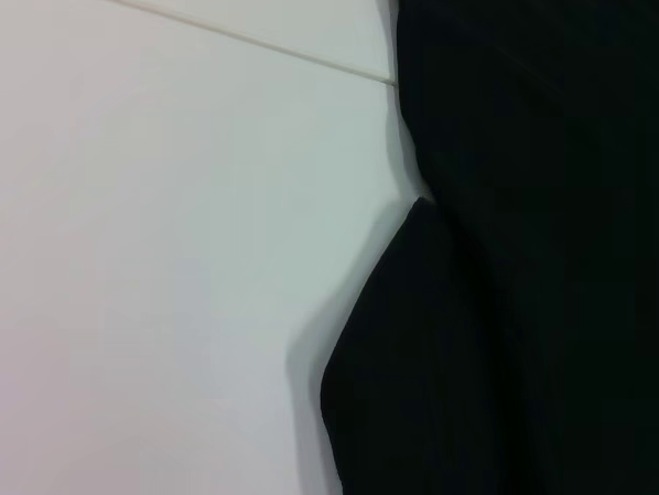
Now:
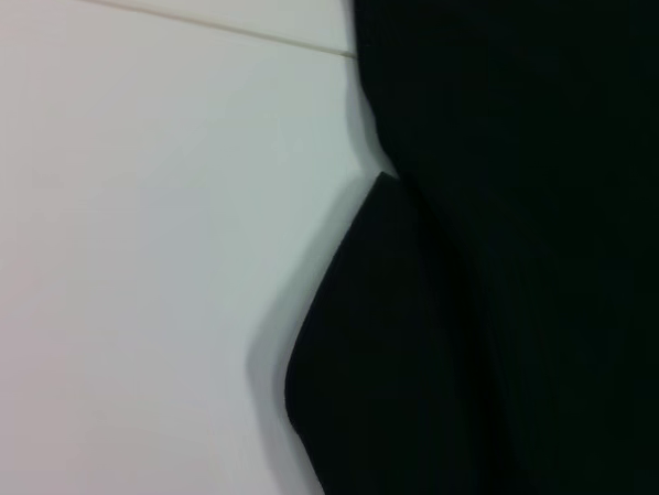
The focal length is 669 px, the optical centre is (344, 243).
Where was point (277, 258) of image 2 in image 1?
[318, 272]
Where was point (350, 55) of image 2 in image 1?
[392, 83]
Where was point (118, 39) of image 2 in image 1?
[175, 52]
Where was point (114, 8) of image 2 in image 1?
[172, 22]
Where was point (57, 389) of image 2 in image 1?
[111, 384]
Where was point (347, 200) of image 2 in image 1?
[385, 221]
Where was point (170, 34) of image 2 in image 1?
[223, 51]
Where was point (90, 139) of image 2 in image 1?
[147, 146]
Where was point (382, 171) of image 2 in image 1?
[421, 196]
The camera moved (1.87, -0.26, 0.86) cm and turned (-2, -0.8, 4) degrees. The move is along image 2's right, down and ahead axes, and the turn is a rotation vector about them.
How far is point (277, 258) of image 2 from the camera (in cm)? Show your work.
Match in image 1: (318, 272)
Lens distortion: small
With the camera's turn undone = (318, 272) rotated by (2, 0.8, -4) degrees = (329, 250)
Shift in x = 329 - 277 = 52 px
Pixels from centre = 329 - 344 = -15 px
Depth = (focal length · move right - pixels from centre · move ahead) / shift = (669 · 1.87 - (-15) · 0.86) / 52 = (1251.03 - (-12.9)) / 52 = 1263.93 / 52 = 24.3 cm
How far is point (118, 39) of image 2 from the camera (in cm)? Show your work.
Match in image 1: (175, 52)
Lens distortion: small
With the camera's turn undone = (175, 52) rotated by (2, 0.8, -4) degrees = (169, 39)
Shift in x = 169 - 118 = 51 px
Pixels from centre = 169 - 344 = -175 px
Depth = (focal length · move right - pixels from centre · move ahead) / shift = (669 · 1.87 - (-175) · 0.86) / 51 = (1251.03 - (-150.5)) / 51 = 1401.53 / 51 = 27.5 cm
